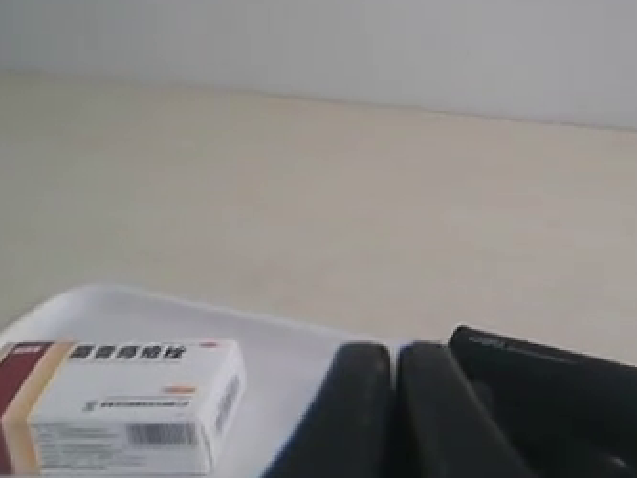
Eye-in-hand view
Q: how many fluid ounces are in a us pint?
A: 16 fluid ounces
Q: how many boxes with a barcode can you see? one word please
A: one
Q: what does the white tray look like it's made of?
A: it looks like it's made of smooth plastic.
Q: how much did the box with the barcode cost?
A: i can't tell the price from a photo.
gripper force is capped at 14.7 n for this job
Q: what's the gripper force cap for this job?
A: 14.7 n
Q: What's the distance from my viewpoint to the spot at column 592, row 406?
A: About 36 centimetres
